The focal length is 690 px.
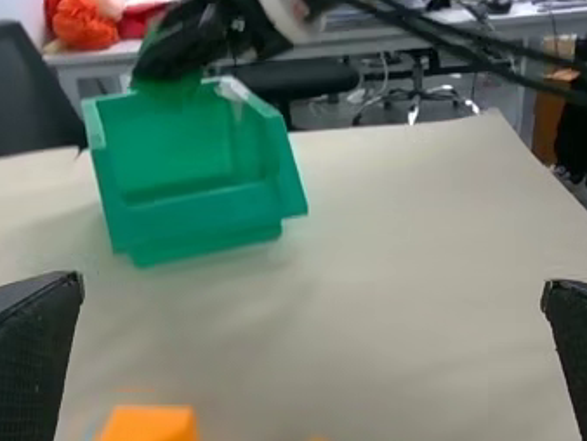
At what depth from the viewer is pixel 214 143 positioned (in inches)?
21.14

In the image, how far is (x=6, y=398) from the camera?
0.070 m

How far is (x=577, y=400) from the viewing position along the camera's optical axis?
0.313 feet

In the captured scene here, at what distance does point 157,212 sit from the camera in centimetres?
43.0

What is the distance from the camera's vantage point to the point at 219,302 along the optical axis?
40.9cm

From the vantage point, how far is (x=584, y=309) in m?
0.091

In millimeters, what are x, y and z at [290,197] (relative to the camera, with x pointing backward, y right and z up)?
(-444, -2, 15)

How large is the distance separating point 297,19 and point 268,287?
159 mm

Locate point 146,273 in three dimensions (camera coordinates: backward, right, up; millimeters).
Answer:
(-450, -97, -35)

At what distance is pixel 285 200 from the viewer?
445mm

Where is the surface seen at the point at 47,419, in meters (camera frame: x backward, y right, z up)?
(-0.084, -0.031, -0.025)

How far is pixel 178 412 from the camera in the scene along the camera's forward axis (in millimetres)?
263

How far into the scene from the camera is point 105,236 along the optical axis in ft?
1.648
